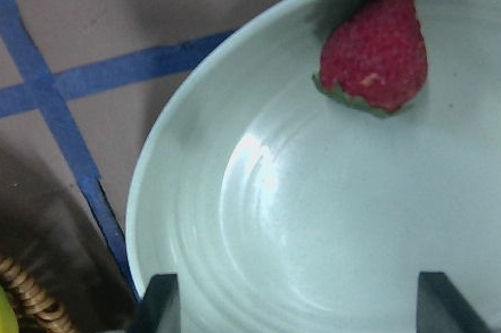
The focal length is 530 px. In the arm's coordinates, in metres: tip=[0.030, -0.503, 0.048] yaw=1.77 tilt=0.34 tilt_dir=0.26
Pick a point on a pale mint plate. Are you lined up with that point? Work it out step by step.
Pale mint plate: pixel (298, 209)
Where the gripper would land: (290, 203)
Offset right in the image ≈ 0.002 m
Offset up in the image ≈ -0.004 m
Image right, in the arm's axes = (cos(yaw), sin(yaw)) = (cos(1.77), sin(1.77)) = (-0.198, 0.980)
Image up, in the arm's axes = (-sin(yaw), cos(yaw)) = (-0.980, -0.198)
Move = offset right × image right + offset up × image up = 0.002 × (-0.198, 0.980) + (-0.004) × (-0.980, -0.198) = (0.004, 0.003) m
Goal = tip + move = (0.030, -0.503) + (0.004, 0.003) = (0.034, -0.500) m
Distance to move = √(0.004² + 0.003²) = 0.005 m
Lined up (within 0.02 m)? 0.005 < 0.02, so yes
